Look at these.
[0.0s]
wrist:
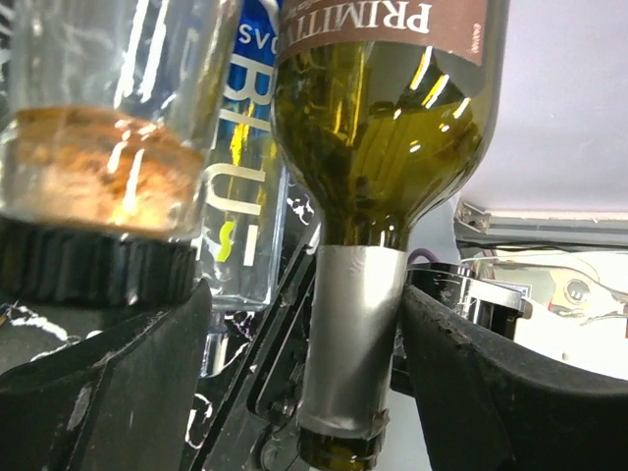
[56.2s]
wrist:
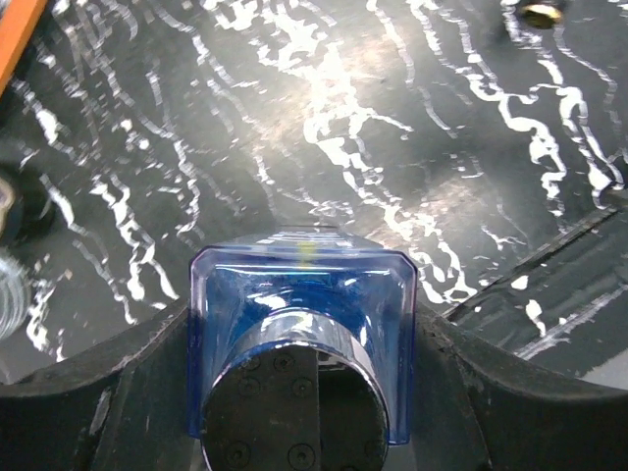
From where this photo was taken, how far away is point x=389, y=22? 35.5 centimeters.
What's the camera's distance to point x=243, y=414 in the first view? 29.6 centimeters.
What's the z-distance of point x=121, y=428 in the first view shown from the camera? 7.8 centimeters.
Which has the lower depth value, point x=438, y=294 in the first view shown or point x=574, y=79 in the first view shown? Point x=438, y=294 in the first view shown.
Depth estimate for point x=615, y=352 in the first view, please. 27.2 centimeters.
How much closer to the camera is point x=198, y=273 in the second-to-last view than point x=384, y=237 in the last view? 20.4 centimeters.
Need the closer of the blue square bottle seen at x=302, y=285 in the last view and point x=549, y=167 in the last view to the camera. The blue square bottle seen at x=302, y=285 in the last view.
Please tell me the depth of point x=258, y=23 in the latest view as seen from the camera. 35.3 centimeters.
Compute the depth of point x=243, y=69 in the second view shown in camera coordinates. 35.9 centimeters.
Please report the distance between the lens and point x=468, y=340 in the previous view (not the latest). 9.1 centimeters.
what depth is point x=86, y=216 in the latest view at 37.5 centimeters.
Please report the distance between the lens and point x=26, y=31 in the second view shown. 33.1 centimeters.
